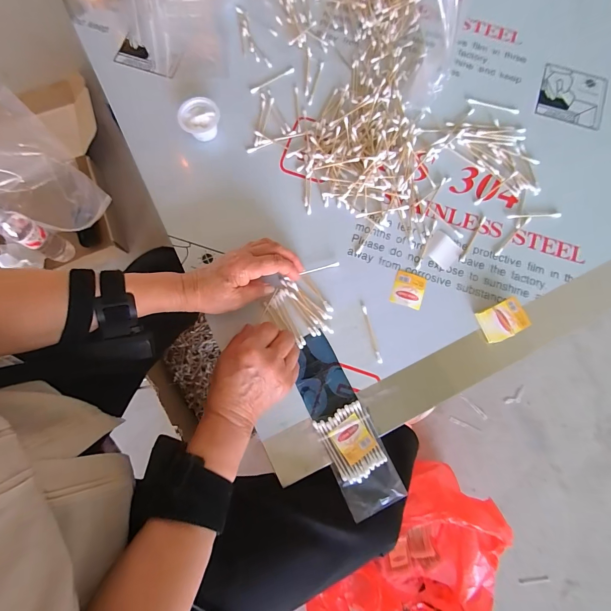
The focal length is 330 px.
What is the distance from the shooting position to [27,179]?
855 mm

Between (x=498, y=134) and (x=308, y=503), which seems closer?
(x=308, y=503)

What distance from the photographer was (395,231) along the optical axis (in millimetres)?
440

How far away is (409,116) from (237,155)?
0.25m

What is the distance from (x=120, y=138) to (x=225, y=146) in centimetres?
69.7

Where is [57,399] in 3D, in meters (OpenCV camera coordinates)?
(-0.234, 0.089, 0.312)

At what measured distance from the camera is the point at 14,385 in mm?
304

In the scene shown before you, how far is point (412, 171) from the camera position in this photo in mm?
454

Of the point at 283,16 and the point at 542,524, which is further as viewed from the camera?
the point at 542,524

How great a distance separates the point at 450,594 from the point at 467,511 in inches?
11.03

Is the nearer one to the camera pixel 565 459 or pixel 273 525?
pixel 273 525

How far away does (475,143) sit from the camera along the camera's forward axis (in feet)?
1.51

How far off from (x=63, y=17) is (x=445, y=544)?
173.0 cm

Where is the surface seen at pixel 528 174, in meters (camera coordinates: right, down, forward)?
(0.306, -0.180, 0.453)

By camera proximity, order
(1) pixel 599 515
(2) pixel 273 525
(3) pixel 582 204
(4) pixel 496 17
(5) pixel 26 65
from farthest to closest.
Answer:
(5) pixel 26 65 → (1) pixel 599 515 → (4) pixel 496 17 → (3) pixel 582 204 → (2) pixel 273 525

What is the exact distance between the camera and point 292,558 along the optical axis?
332mm

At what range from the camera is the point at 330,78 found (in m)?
0.48

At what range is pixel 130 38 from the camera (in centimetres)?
48.8

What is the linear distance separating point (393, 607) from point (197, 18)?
1.00m

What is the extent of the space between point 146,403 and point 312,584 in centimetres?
64.8

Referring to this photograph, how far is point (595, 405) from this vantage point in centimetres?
86.0

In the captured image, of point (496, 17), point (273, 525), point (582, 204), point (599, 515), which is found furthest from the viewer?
point (599, 515)

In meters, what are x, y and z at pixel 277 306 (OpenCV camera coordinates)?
(-0.036, 0.002, 0.417)
